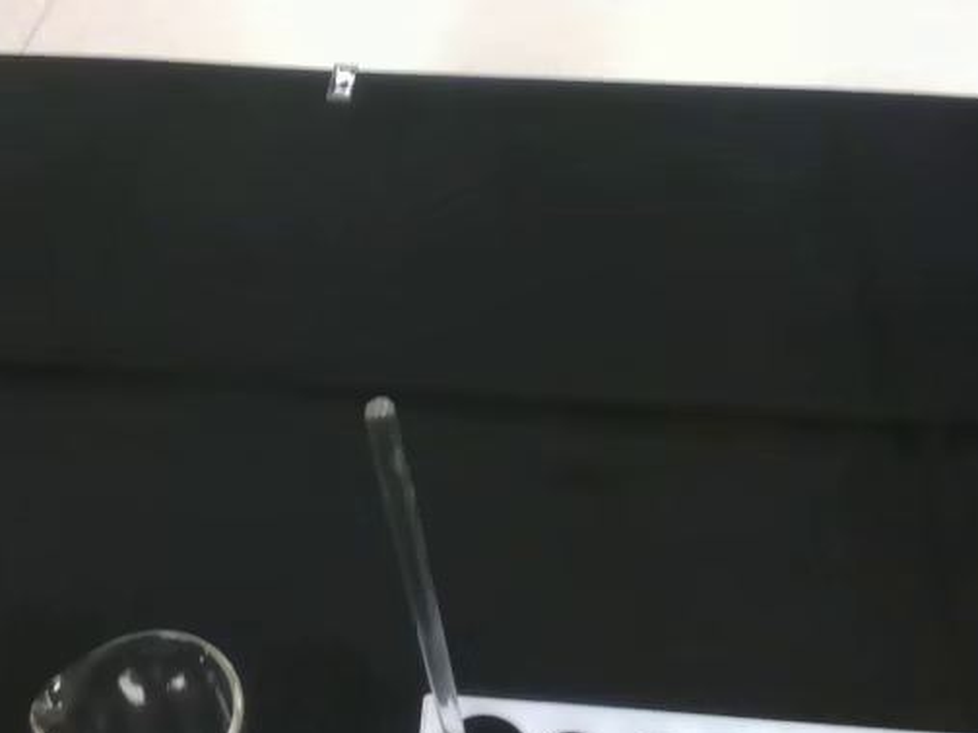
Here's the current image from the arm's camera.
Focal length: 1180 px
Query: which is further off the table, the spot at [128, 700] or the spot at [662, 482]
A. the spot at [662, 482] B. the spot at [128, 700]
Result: B
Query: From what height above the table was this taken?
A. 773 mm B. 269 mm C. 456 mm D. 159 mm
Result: C
